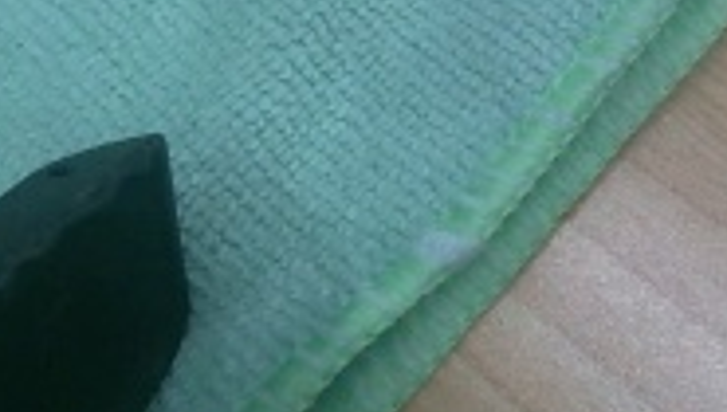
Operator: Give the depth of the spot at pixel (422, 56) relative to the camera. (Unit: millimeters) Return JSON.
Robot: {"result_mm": 91}
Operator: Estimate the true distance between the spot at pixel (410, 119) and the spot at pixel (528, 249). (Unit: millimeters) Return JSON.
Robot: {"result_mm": 22}
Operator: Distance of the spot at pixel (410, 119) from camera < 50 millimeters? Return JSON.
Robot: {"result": false}
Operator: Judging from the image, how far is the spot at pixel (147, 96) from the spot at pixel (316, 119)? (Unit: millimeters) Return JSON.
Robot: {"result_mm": 19}
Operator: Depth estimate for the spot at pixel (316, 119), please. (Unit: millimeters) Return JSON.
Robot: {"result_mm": 92}
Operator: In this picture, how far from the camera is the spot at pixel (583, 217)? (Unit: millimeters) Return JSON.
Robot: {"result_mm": 99}
